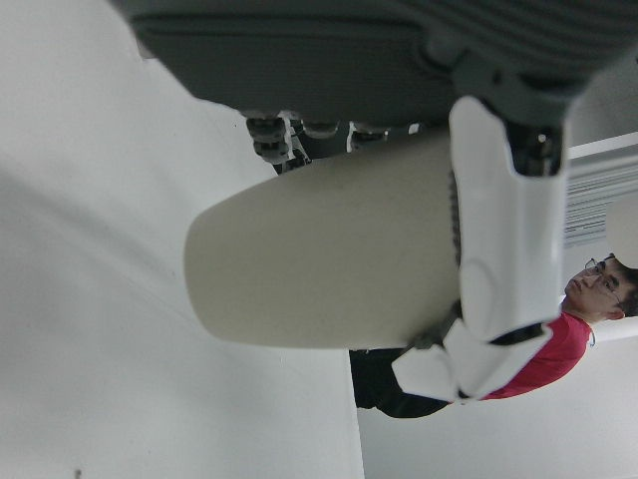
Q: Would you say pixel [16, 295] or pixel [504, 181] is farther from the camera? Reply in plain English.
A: Pixel [16, 295] lies farther out.
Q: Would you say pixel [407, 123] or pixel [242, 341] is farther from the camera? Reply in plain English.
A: Pixel [242, 341] lies farther out.
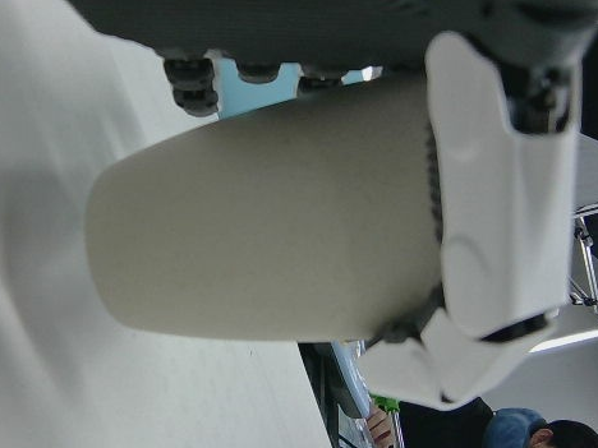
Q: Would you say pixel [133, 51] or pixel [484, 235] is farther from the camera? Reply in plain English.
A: Pixel [133, 51] lies farther out.
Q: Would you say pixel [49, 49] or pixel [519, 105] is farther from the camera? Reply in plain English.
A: Pixel [49, 49] lies farther out.
